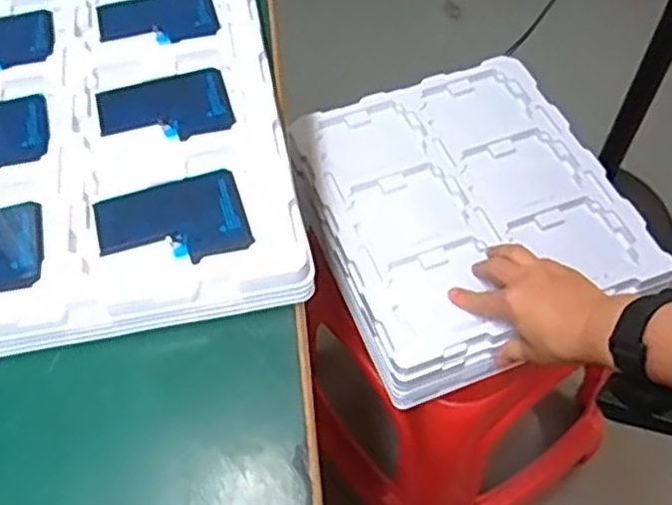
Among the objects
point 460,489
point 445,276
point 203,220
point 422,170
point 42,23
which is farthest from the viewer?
point 460,489

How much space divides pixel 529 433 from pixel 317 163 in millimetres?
623

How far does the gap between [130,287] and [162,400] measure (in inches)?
2.61

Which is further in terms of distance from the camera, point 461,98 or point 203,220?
point 461,98

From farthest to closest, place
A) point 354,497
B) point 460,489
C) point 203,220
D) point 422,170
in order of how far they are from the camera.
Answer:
point 354,497
point 460,489
point 422,170
point 203,220

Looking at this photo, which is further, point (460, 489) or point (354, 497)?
point (354, 497)

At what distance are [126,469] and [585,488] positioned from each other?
825mm

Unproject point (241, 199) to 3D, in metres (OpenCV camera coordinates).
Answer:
(-0.059, -0.033, 0.441)

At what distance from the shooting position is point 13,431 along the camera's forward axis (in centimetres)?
38.8

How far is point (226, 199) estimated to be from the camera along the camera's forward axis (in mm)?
439

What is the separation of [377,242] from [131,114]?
0.276 metres

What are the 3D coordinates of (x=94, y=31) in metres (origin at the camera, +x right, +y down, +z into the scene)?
(-0.183, -0.167, 0.535)

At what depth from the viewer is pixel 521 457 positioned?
111.2 cm

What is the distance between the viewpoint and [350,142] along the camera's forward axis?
0.755 metres

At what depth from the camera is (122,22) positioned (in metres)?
0.542

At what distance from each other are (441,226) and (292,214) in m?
0.294

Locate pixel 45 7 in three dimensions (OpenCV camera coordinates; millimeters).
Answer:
(-227, -191, 552)

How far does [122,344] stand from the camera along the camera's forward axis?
1.356 feet

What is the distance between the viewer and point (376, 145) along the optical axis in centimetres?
75.4

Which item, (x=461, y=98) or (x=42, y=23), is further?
(x=461, y=98)

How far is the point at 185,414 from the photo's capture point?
0.395 m

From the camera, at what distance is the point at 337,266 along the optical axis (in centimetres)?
69.5

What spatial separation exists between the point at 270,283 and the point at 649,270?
40.3cm
